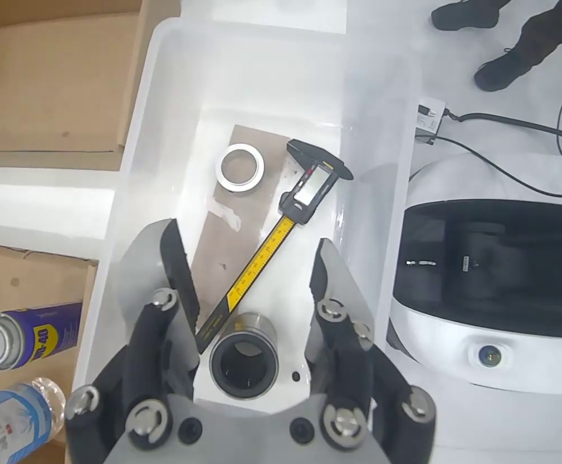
- what is distance of the spot at (400, 327) to the camera
- Around 73.5 cm
- Tell me the distance between the camera and the spot at (239, 383).
- Around 18.8 cm
- whats closer to the camera the spot at (227, 67) or the spot at (534, 175)
- The spot at (227, 67)
- Depth of the spot at (117, 383) from the viewer?
- Around 6.9 cm
- distance from camera to the spot at (395, 171)?
- Around 19.2 cm
- depth from camera for the spot at (459, 283)
- Around 73.8 cm
